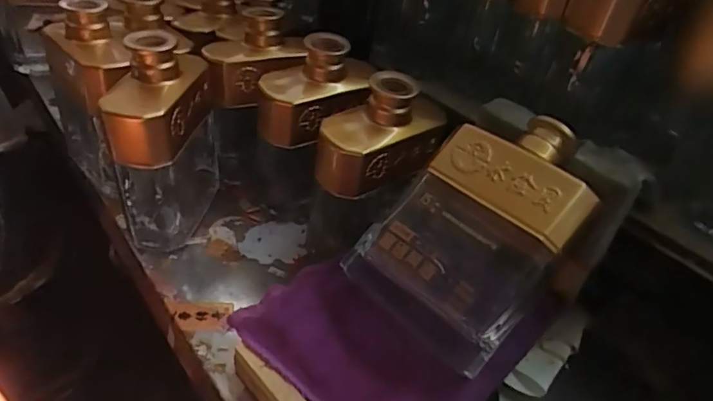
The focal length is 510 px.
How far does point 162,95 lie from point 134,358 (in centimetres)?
45.5

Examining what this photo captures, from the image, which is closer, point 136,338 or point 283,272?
point 283,272

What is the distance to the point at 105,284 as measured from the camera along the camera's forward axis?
2.215ft

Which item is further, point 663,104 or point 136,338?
point 136,338

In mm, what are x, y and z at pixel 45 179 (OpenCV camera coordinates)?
(-373, -25, 610)

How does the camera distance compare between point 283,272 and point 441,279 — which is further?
point 283,272

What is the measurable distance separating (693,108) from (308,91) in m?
0.28

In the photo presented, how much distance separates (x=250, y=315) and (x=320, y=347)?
5.8cm

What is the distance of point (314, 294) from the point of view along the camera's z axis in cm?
35.9

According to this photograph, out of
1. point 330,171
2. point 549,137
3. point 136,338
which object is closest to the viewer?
point 549,137

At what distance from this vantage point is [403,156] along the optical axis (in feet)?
1.31

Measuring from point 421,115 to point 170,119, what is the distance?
0.19 metres

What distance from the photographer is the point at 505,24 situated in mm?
429

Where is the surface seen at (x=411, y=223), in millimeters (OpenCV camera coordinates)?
(37, 15, 338)

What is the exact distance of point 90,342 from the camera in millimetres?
690

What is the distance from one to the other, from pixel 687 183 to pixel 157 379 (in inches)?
26.35

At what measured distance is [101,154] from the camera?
1.583 ft

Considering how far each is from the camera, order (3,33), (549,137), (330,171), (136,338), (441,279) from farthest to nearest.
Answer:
(3,33) > (136,338) > (330,171) > (549,137) > (441,279)

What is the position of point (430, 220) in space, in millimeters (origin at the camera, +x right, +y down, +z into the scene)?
(48, 13, 333)

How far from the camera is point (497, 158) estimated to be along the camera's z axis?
0.33 m

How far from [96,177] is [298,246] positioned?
209mm

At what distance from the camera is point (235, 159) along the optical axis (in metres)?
0.54

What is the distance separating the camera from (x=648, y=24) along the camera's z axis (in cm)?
35.1
